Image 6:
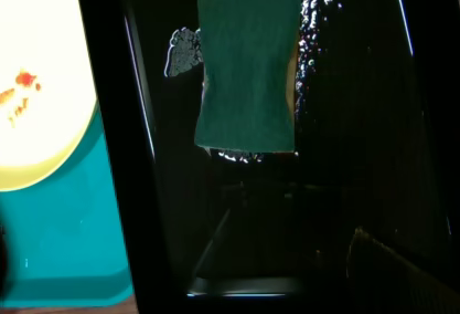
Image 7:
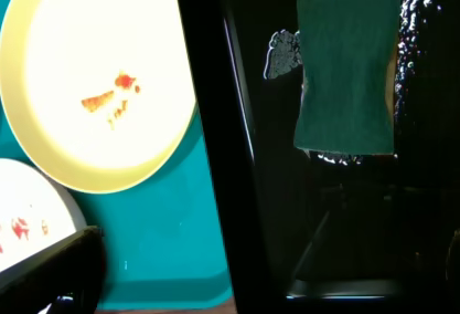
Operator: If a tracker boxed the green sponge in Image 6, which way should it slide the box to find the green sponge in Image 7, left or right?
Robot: Right
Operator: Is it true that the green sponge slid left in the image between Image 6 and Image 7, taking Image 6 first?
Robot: No
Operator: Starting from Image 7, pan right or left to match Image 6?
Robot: Right
